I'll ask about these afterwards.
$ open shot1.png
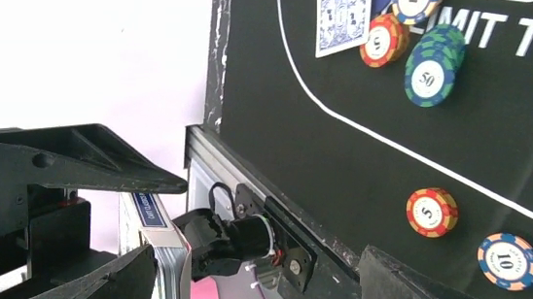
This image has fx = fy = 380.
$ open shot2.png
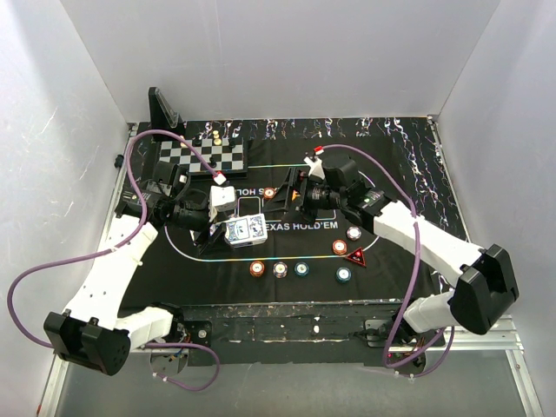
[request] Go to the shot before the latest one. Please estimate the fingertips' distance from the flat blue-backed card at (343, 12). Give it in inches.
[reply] Looks like 12.0 inches.
